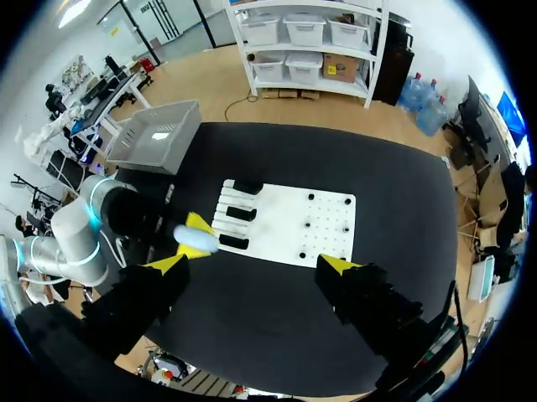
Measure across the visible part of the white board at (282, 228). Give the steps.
Real size: about 15.5 cm
Edges: (278, 262), (288, 187)
Size in pixels = sqrt((288 - 278)^2 + (262 - 187)^2) = 76 px
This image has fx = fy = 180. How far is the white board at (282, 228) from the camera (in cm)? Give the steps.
Distance from the camera = focal length * real size / size in pixels = 180 * 15.5 / 76 = 36.7 cm
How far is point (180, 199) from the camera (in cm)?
42.4
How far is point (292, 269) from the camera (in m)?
0.32
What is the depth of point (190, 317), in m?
0.31
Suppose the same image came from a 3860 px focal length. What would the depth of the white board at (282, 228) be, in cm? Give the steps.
Distance from the camera = focal length * real size / size in pixels = 3860 * 15.5 / 76 = 787.2 cm
